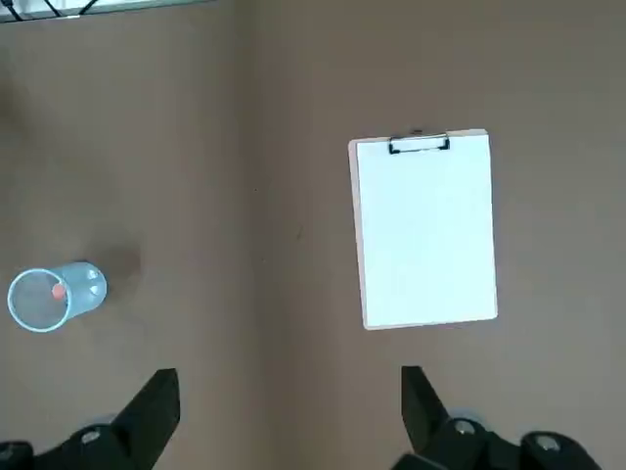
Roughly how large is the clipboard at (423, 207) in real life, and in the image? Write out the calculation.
True span ≈ 30.6 cm
Edges: (418, 136), (433, 324)
Span in the image = √((433 - 418)² + (324 - 136)²) = 189 px
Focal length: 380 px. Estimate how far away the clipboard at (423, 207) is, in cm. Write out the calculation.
Depth = focal length · true span / span in the image = 380 · 30.6 / 189 = 61.5 cm
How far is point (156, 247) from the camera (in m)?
0.62
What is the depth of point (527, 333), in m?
0.62
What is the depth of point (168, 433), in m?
0.13
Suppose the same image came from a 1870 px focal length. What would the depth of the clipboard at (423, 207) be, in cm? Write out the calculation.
Depth = focal length · true span / span in the image = 1870 · 30.6 / 189 = 302.8 cm
